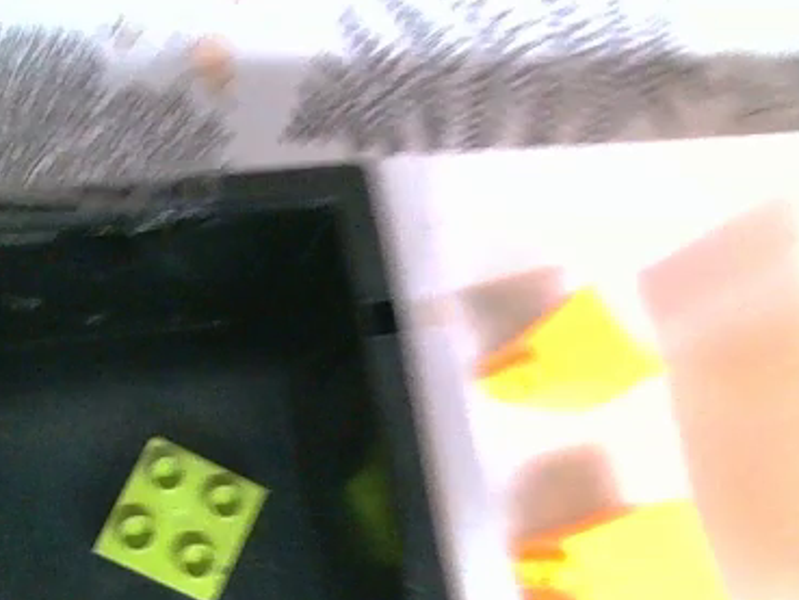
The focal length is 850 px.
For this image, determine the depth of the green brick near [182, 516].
It's roughly 20.8 centimeters from the lens.
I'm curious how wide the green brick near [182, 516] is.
Just about 3.2 centimeters.
